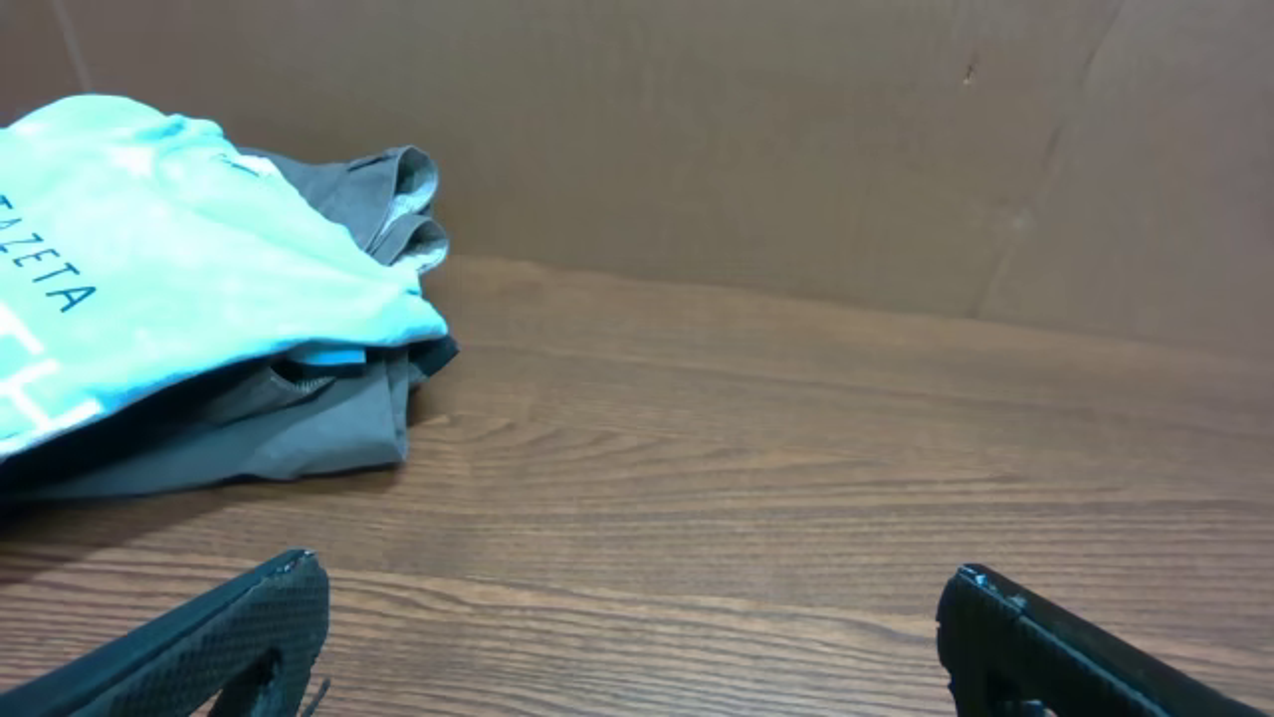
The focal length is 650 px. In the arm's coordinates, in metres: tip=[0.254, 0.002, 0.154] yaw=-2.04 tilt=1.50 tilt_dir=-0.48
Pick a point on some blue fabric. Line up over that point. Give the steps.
Blue fabric: at (180, 271)
Going straight down, the gripper lands: below the image
Offset right in the image ≈ -0.194 m
Offset up in the image ≈ 0.193 m
Image right, in the arm's axes = (cos(yaw), sin(yaw)) = (cos(-2.04), sin(-2.04)) = (-0.452, -0.892)
Image up, in the arm's axes = (-sin(yaw), cos(yaw)) = (0.892, -0.452)
Move = offset right * image right + offset up * image up = -0.194 * (-0.452, -0.892) + 0.193 * (0.892, -0.452) = (0.260, 0.086) m
New position = tip + move = (0.254, 0.002) + (0.260, 0.086) = (0.514, 0.088) m
Length of the move = sqrt(0.260^2 + 0.086^2) = 0.274 m
Lined up before the move (within 0.02 m)? 0.274 >= 0.02, so no
